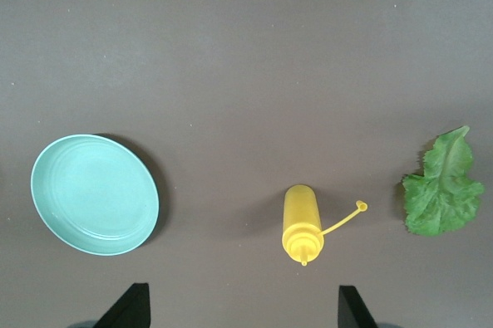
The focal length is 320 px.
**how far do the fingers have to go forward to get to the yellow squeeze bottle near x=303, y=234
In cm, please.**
Around 18.6 cm forward.

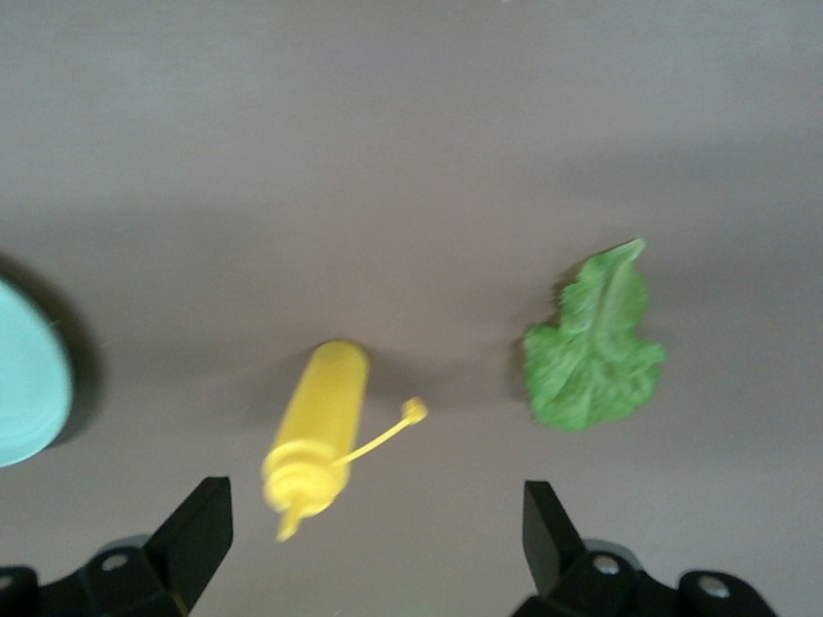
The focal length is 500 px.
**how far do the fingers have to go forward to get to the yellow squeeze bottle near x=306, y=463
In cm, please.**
Around 11.1 cm forward.

